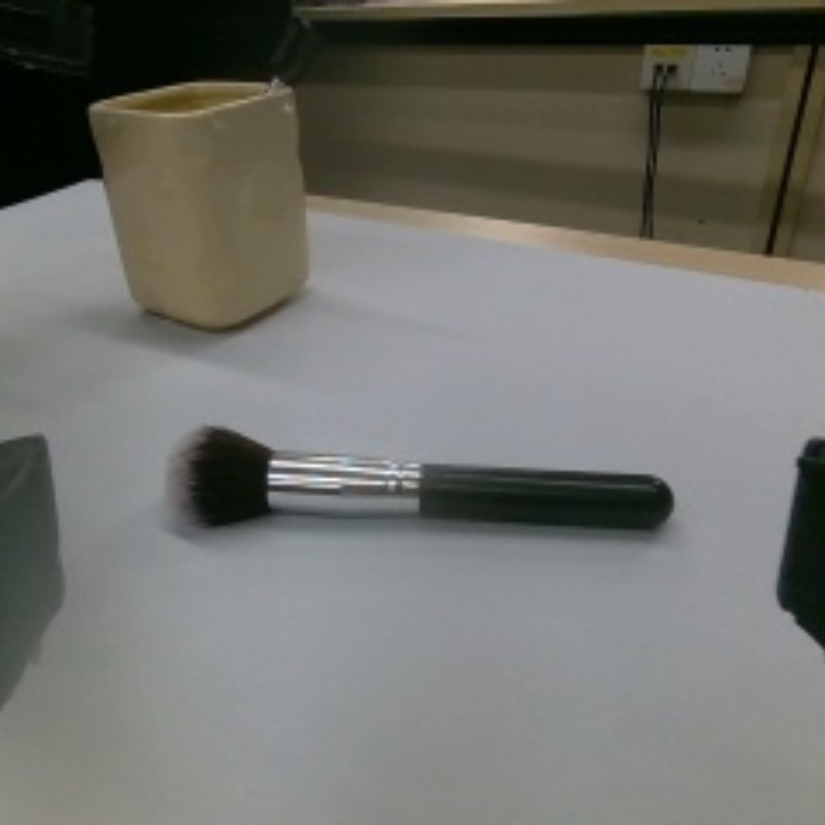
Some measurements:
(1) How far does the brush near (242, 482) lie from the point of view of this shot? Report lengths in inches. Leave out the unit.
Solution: 9.8
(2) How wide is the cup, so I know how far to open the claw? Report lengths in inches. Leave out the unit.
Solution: 3.7
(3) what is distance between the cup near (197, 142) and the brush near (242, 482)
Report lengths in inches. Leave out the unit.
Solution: 6.7
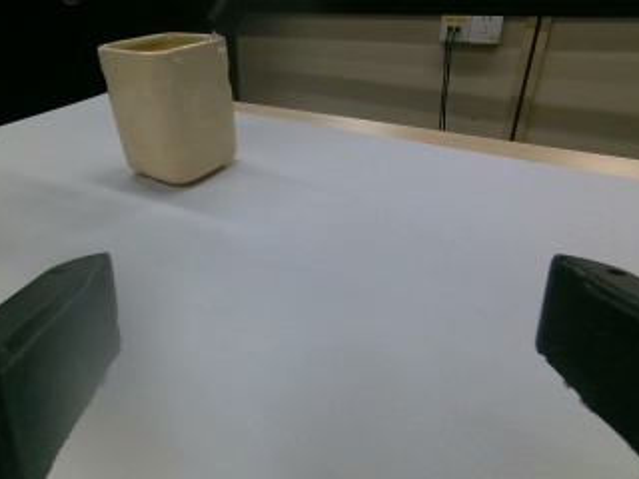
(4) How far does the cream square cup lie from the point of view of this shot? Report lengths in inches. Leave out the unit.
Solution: 12.3
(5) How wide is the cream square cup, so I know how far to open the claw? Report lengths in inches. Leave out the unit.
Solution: 3.8
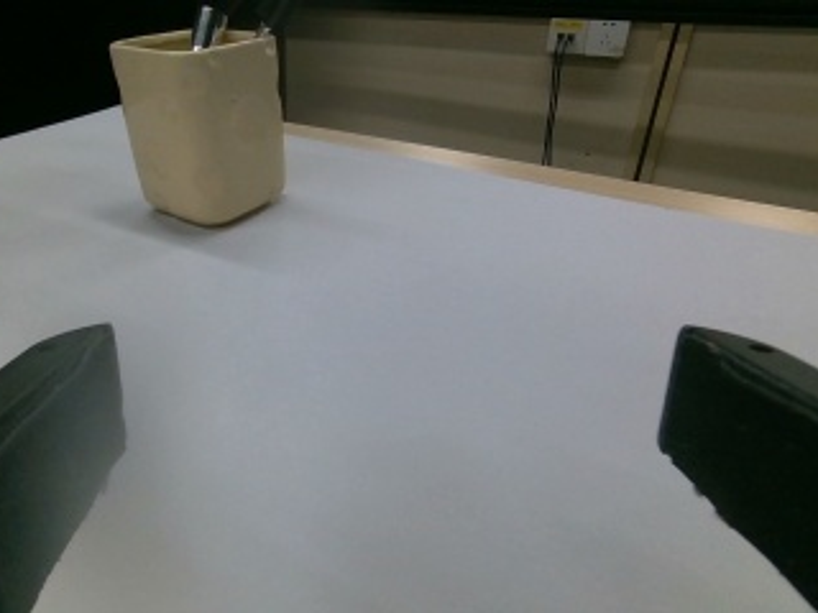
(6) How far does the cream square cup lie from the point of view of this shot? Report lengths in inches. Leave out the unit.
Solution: 12.6
